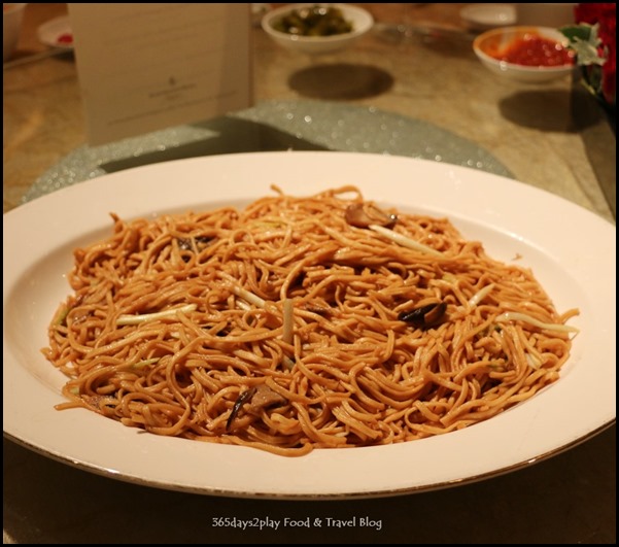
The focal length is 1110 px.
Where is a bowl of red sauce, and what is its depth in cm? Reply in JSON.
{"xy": [525, 54], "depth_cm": 99.0}
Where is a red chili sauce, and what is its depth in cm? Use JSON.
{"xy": [536, 53], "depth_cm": 98.7}
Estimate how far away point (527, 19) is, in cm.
106.4
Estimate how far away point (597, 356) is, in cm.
69.4
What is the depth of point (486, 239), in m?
0.808
